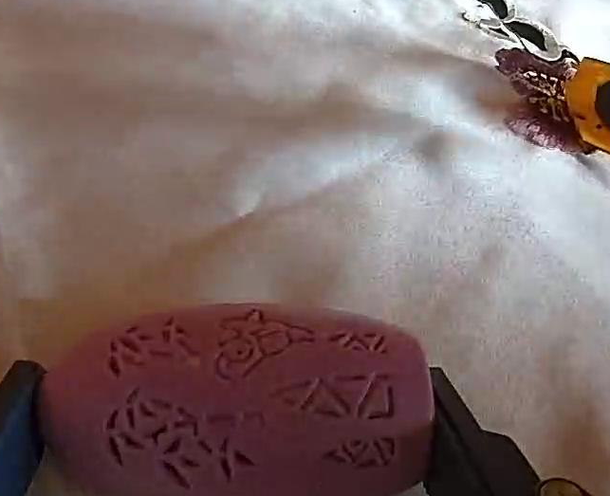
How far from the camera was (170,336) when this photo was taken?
0.10 metres

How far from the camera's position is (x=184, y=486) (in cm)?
8.8

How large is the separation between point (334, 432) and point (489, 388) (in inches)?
2.19

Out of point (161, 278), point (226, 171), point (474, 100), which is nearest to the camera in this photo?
point (161, 278)

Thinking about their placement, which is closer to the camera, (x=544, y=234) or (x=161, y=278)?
(x=161, y=278)

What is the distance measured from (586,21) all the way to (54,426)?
29.2cm

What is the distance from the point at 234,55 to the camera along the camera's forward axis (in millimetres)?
193

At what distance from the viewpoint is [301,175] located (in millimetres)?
163

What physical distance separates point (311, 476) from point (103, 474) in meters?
0.04

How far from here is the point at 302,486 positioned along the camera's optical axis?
3.55 inches

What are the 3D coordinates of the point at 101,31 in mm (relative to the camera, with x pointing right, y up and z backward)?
(-72, 78, -191)

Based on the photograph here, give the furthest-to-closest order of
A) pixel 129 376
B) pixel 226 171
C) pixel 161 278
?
1. pixel 226 171
2. pixel 161 278
3. pixel 129 376

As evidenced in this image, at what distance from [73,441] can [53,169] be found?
8.6cm

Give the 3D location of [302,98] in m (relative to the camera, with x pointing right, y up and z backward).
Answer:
(0.000, 0.048, -0.184)

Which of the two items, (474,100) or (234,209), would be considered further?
(474,100)

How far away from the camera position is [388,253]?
15.1 cm

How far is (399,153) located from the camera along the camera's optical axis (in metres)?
0.17

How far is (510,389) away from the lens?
0.432 feet

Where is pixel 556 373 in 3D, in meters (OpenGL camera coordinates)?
(0.064, -0.032, -0.136)

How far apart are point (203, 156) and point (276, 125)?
26mm

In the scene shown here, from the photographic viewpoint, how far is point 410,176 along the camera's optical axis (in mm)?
170

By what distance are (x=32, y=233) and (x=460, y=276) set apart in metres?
0.11

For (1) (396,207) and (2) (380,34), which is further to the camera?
(2) (380,34)
